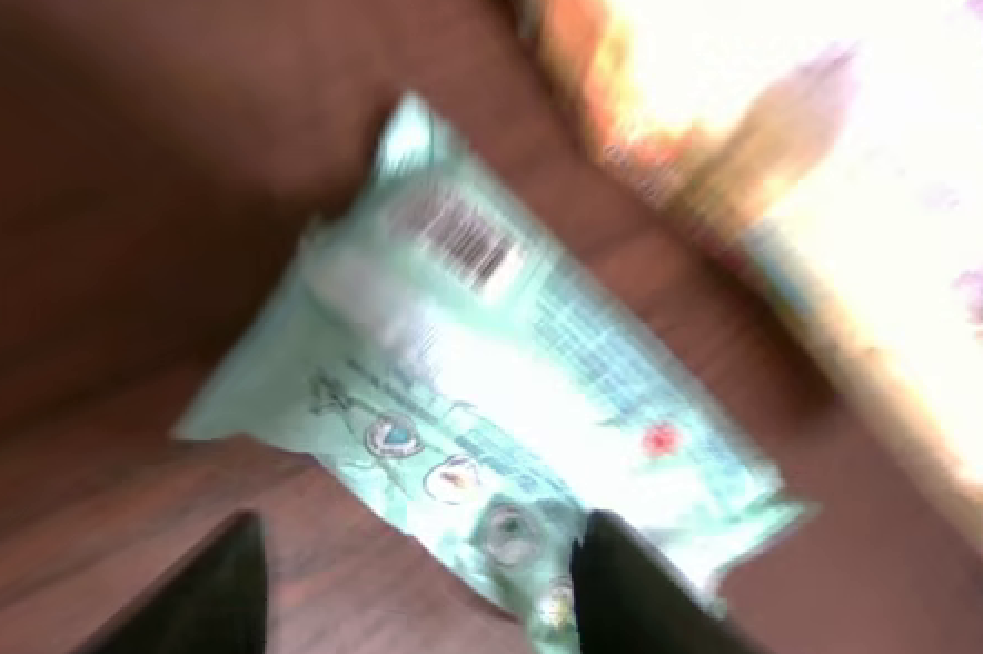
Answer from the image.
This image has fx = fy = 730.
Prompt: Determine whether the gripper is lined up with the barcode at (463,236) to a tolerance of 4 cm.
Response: yes

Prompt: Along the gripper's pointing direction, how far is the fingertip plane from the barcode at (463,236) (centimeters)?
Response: 6.8

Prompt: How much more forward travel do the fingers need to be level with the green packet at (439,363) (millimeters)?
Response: 47

